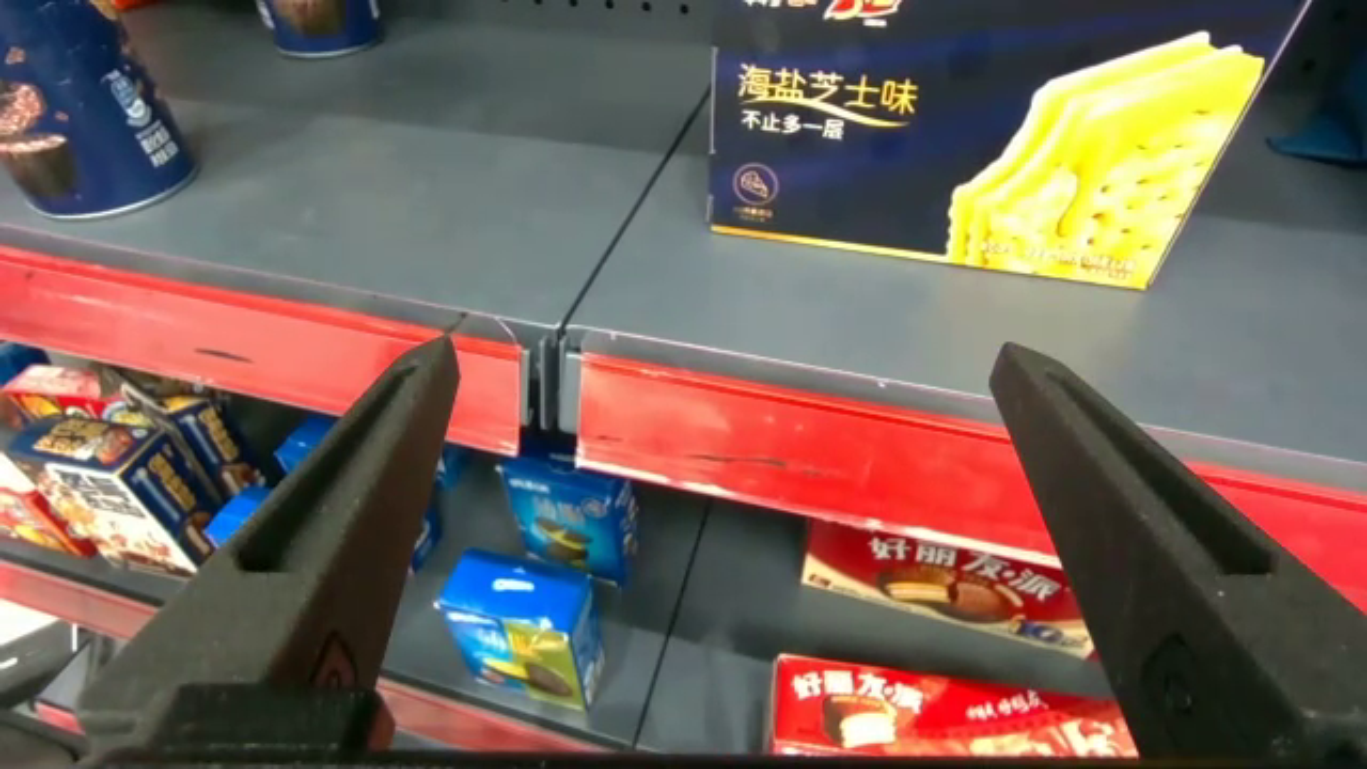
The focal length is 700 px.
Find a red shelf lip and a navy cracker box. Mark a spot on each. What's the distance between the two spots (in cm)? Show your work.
Red shelf lip: at (295, 353), depth ≈ 27.4 cm
Navy cracker box: at (990, 135), depth ≈ 25.4 cm
Difference in the image plane ≈ 27.6 cm
Depth difference = 27.4 - 25.4 = 2.0 cm
Distance = √(difference in the image plane² + depth difference²) = √(27.6² + 2.0²) = 27.7 cm
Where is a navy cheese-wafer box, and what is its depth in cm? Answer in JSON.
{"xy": [120, 488], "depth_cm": 54.6}
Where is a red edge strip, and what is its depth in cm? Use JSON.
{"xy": [827, 458], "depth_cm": 23.8}
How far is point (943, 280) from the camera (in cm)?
27.7
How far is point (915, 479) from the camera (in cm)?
23.4
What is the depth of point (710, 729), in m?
0.551
